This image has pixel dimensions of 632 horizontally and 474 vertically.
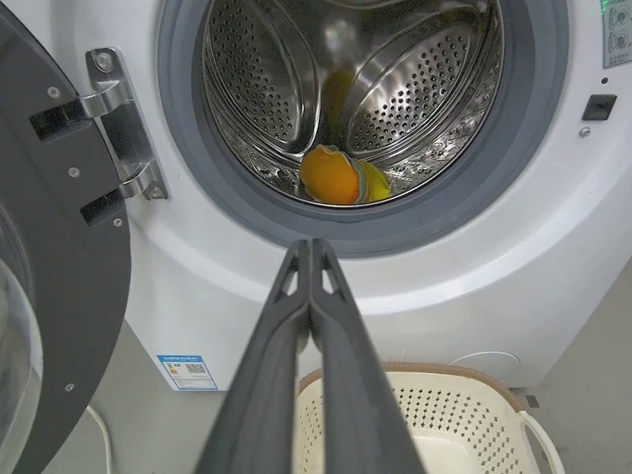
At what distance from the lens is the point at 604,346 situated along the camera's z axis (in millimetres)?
621

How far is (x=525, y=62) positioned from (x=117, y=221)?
372 millimetres

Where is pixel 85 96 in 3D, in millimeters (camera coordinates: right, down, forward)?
(-176, -108, 254)

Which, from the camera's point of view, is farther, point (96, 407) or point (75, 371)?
point (96, 407)

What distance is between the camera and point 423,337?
0.456m

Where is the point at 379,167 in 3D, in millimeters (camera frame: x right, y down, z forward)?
(124, -139, 675)

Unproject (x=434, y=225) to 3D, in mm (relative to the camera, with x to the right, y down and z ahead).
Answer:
(125, -12, 362)

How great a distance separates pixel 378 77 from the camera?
0.630 meters

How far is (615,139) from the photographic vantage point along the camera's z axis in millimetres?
294

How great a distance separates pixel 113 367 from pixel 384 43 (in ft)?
2.559

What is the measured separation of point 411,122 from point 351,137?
0.394 ft

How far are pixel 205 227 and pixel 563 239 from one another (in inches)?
14.90

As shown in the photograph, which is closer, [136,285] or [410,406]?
[136,285]

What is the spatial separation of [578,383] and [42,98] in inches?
31.68

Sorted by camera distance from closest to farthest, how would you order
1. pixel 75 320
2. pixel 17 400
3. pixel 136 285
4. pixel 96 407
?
1. pixel 17 400
2. pixel 75 320
3. pixel 136 285
4. pixel 96 407

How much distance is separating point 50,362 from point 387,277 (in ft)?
1.108

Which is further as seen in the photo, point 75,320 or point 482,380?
point 482,380

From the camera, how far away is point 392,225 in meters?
0.393

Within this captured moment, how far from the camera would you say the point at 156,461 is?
52.7cm

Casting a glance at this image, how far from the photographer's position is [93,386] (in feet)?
1.062

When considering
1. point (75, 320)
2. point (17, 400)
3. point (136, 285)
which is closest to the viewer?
point (17, 400)

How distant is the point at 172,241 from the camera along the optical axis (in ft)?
1.245

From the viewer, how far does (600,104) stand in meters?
0.276
